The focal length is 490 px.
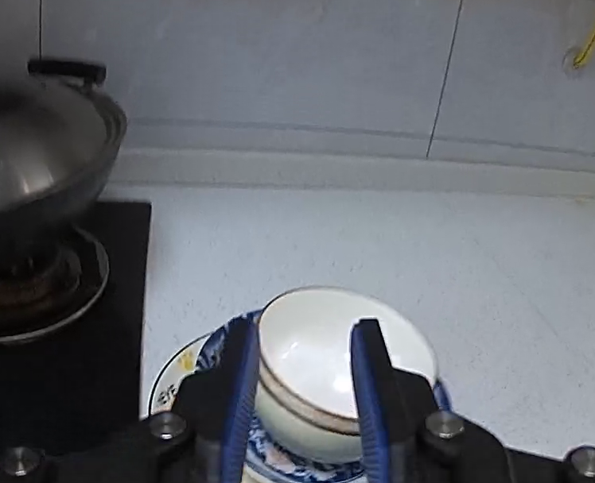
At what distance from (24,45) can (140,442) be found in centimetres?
65.1

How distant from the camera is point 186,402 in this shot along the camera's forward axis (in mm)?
91

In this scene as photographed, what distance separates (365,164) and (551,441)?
49.5 centimetres

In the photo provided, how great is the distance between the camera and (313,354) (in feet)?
0.96

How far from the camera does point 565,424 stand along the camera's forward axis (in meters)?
0.39

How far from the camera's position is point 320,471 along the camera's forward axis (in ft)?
0.87

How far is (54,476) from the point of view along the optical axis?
70 mm

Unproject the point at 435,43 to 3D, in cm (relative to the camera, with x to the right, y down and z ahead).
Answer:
(20.8, -29.5, 67.0)

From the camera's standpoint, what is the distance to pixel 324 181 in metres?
0.74

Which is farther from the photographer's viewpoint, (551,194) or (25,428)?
(551,194)

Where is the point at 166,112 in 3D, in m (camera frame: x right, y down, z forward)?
(-0.183, -0.177, 0.646)

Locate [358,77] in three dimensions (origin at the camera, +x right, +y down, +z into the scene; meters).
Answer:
(0.088, -0.238, 0.678)

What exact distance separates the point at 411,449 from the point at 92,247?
0.50 m

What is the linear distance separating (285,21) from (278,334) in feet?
1.55

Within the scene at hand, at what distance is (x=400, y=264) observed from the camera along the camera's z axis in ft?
1.95

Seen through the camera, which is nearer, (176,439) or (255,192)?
(176,439)

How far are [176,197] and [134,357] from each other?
0.30 meters

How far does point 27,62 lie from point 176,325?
389mm

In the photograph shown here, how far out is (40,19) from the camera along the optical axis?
1.746 feet

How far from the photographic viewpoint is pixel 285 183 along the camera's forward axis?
72.8 cm

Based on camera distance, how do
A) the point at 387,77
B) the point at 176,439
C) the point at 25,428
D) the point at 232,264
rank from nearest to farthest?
1. the point at 176,439
2. the point at 25,428
3. the point at 232,264
4. the point at 387,77

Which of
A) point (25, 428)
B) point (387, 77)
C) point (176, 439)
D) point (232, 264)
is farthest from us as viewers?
point (387, 77)
